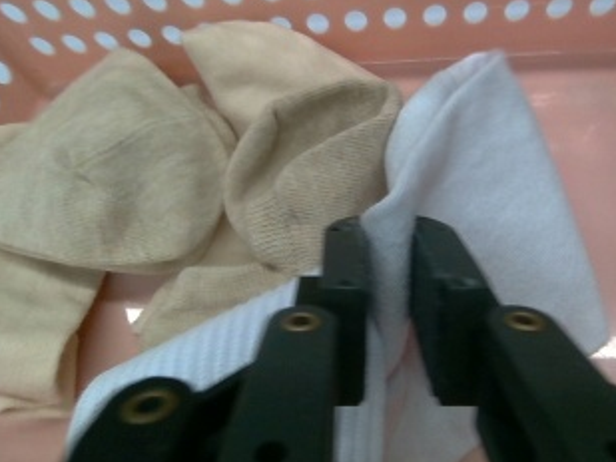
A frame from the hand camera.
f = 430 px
Give me the direct distance from the spot at <403, 86> to the spot at <593, 224>. [m] Return JSON.
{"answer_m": 0.088}
Next: the spot at <160, 230> or the spot at <429, 323>, which is closer to the camera? Return JSON.
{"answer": "spot at <429, 323>"}
Taking depth into account, what's the distance between the spot at <429, 323> and the spot at <160, 230>? [m] Return JSON.
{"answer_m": 0.094}
